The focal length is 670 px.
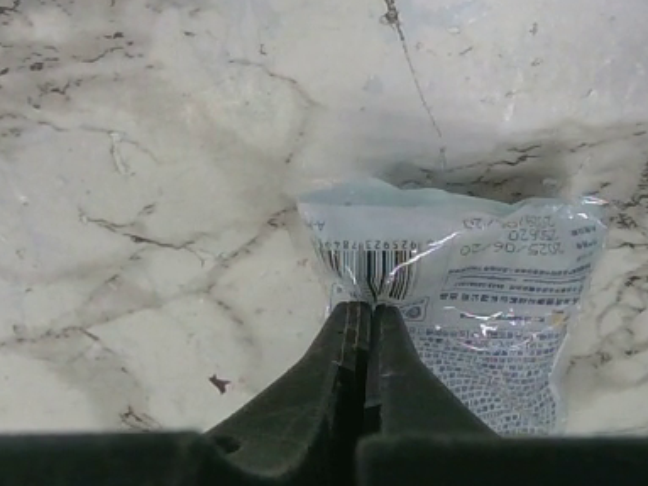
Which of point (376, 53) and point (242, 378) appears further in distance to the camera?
point (242, 378)

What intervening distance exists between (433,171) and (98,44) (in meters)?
0.085

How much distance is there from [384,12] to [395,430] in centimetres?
10.2

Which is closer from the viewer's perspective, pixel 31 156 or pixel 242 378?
pixel 31 156

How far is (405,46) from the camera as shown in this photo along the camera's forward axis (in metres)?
0.152

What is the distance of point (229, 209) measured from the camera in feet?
0.583

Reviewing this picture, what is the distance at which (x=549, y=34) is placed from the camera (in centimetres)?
14.7

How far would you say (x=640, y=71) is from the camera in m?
0.149

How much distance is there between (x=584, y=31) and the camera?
0.146m

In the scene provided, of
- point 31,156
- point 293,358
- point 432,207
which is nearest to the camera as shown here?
point 432,207

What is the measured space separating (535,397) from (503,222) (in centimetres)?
5.6

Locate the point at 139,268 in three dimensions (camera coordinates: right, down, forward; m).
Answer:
(-0.050, 0.007, 0.190)

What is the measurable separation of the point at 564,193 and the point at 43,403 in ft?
0.561

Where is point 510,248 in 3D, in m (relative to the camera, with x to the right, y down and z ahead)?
(0.044, 0.001, 0.153)

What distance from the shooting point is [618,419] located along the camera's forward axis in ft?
0.664

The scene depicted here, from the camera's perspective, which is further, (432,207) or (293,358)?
(293,358)

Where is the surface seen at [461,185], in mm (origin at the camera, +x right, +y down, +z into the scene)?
(35, -15, 168)

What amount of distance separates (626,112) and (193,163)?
0.108 m

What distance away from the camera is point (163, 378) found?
0.209 m

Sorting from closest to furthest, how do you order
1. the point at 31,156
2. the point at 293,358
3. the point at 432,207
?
the point at 432,207, the point at 31,156, the point at 293,358

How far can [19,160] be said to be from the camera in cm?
17.6

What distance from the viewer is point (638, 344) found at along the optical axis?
0.615 feet

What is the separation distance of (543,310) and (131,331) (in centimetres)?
11.8
